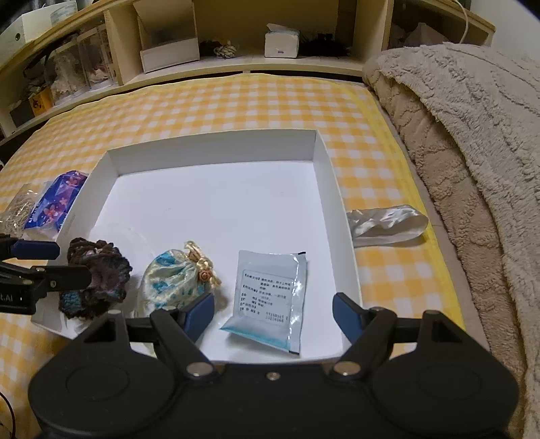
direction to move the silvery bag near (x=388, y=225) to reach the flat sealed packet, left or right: left
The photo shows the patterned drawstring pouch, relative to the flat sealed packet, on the left.
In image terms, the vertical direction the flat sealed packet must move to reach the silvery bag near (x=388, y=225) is up.
